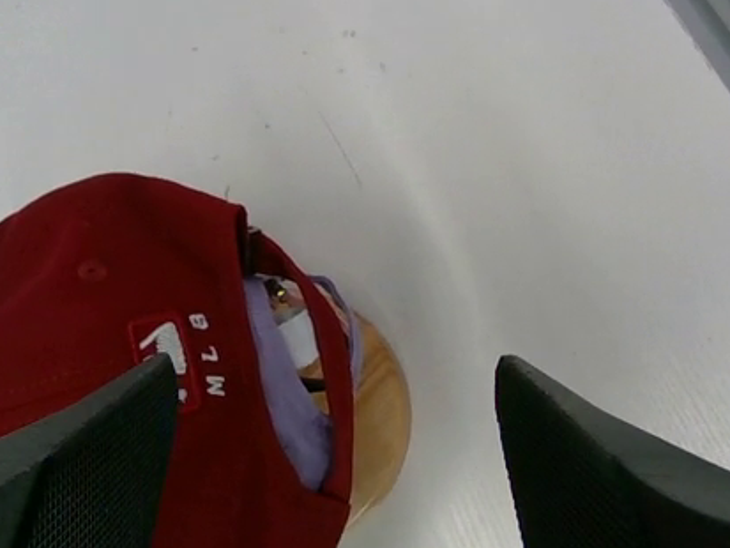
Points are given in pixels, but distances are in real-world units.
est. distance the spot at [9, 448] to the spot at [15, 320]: 13.1 cm.
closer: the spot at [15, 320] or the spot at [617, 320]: The spot at [15, 320].
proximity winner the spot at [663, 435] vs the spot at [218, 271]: The spot at [218, 271].
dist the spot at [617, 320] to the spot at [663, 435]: 6.5 cm.
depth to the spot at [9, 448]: 9.2 cm.
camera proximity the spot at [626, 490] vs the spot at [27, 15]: The spot at [626, 490].
